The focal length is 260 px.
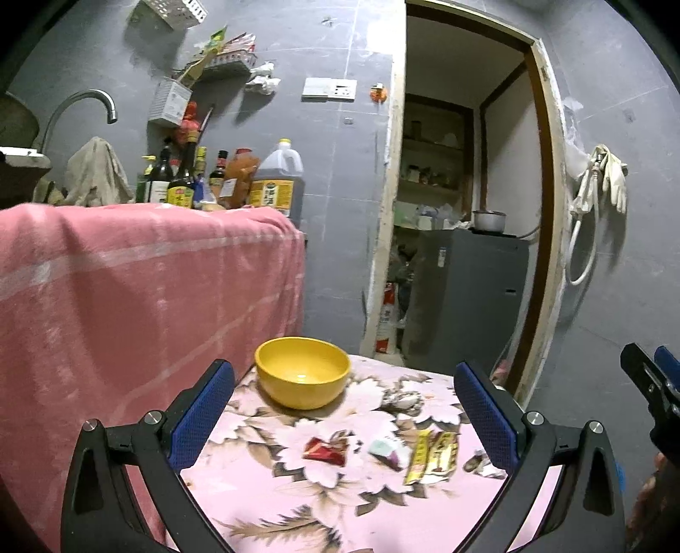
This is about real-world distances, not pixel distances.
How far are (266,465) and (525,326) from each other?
1097mm

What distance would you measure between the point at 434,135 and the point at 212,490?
2.38 meters

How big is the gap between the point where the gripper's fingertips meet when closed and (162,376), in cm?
16.1

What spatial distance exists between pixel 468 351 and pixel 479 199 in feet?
4.08

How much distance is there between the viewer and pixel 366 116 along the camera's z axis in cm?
69.0

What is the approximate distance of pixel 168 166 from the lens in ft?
1.84

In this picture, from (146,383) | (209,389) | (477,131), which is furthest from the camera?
(477,131)

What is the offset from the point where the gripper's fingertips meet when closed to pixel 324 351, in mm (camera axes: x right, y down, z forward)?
(-27, 70, 286)

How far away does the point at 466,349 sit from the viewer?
3.864 ft

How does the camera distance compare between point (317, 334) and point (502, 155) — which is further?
point (502, 155)

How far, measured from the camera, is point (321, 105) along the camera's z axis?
2.247 ft

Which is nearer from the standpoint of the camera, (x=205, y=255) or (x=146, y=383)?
(x=146, y=383)

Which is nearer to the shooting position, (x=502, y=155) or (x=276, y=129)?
(x=276, y=129)

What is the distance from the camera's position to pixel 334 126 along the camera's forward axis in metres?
0.70

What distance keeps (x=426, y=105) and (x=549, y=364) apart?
2103 millimetres

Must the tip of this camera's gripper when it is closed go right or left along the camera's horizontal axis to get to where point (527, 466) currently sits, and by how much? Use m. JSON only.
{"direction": "right", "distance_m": 0.048}

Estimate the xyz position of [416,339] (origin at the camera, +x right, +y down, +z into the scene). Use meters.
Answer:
(0.423, 0.295, 1.419)

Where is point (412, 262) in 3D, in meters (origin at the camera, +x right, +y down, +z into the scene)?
(0.459, -0.159, 1.657)

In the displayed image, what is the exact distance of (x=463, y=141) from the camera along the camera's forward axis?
1.79 metres

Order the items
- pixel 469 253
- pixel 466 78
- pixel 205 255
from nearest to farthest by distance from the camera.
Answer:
1. pixel 205 255
2. pixel 469 253
3. pixel 466 78

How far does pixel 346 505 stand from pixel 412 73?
7.470 ft

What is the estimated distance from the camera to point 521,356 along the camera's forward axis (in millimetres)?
893

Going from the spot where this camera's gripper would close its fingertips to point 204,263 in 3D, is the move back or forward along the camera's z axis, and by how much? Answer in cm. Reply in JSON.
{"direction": "forward", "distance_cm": 9.3}

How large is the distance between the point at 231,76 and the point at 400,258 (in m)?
1.43

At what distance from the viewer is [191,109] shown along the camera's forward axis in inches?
24.84

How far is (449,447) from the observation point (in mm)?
245

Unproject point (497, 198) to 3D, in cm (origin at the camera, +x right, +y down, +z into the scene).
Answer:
(107.5, -60.6, 149.1)
